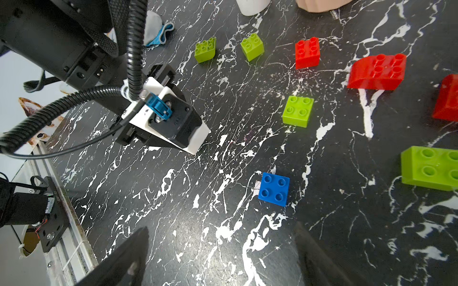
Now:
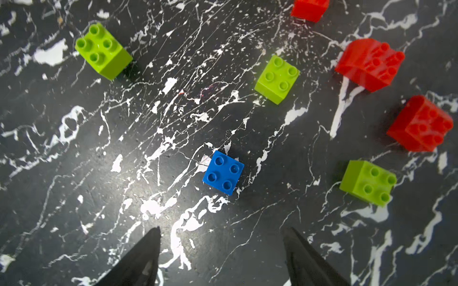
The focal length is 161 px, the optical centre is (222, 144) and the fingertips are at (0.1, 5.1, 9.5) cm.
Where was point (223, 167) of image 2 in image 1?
[272, 184]
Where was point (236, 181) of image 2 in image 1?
[286, 193]
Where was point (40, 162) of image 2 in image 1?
[151, 210]
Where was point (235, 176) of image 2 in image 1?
[283, 188]
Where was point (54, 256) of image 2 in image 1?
[159, 284]
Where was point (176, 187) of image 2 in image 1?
[240, 212]
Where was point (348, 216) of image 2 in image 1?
[431, 211]
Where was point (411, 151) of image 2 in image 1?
out of view
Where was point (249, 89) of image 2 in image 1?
[279, 124]
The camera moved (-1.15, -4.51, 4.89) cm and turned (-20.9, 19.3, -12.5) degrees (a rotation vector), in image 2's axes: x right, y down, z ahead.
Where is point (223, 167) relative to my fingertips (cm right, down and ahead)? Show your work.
Match in image 1: (272, 184)
Lens distortion: small
With the camera's turn undone = (272, 184) rotated by (20.9, -19.3, 12.5) degrees = (213, 127)
Shift in y = 127 - 167 = -40 px
Pixels from centre = 127 - 144 = -17 px
Depth = (focal length * move down - pixels from centre * move ahead) / shift = (161 * (-4.51) - (-17) * 4.89) / (-40) = (-726.11 - (-83.13)) / (-40) = -642.98 / (-40) = 16.1 cm
Right of the camera ~ 0.0 cm
Down from the camera ~ 2.1 cm
Offset = (right, down, depth) - fingertips = (0.0, 2.1, 16.1) - (0.1, 5.1, 9.5) = (-0.1, -3.0, 6.6) cm
Between the fingers? no
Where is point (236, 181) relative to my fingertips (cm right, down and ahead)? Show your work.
Match in image 1: (286, 193)
Lens distortion: small
With the camera's turn undone = (286, 193) rotated by (20.9, -19.3, 12.5) degrees = (222, 137)
Shift in y = 137 - 181 = -44 px
Pixels from centre = 137 - 144 = -7 px
Depth = (focal length * move down - pixels from centre * move ahead) / shift = (161 * (-4.51) - (-7) * 4.89) / (-44) = (-726.11 - (-34.23)) / (-44) = -691.88 / (-44) = 15.7 cm
Right of the camera ~ 1.3 cm
Down from the camera ~ 3.3 cm
Offset = (right, down, depth) - fingertips = (1.3, 3.3, 15.7) - (0.1, 5.1, 9.5) = (1.2, -1.8, 6.2) cm
Between the fingers? no
